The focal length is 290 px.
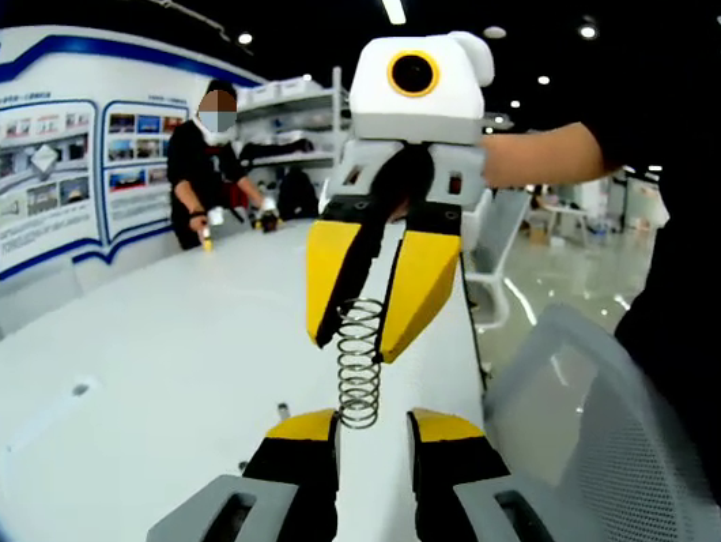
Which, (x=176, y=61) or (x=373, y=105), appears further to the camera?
(x=176, y=61)

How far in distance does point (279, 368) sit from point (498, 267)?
34.45 inches

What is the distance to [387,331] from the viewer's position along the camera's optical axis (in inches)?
3.40

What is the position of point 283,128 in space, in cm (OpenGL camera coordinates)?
(-98.5, 180.9, -327.1)

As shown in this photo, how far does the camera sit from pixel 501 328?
1.028m

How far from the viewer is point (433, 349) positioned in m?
0.460

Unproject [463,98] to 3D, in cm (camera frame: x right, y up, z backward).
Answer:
(5.5, 9.3, -12.8)

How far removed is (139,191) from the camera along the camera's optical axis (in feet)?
5.810

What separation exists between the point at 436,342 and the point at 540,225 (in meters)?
4.639

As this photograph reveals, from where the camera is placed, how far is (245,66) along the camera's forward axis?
2657 mm

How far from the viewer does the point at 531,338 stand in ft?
0.984

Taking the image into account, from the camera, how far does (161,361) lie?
39.9 centimetres

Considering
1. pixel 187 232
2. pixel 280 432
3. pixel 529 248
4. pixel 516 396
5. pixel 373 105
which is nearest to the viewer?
pixel 280 432

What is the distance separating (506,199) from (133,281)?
1.642 meters

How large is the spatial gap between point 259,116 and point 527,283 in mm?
3340

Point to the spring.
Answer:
(358,371)

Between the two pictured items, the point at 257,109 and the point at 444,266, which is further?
the point at 257,109

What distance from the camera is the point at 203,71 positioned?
2.087 metres
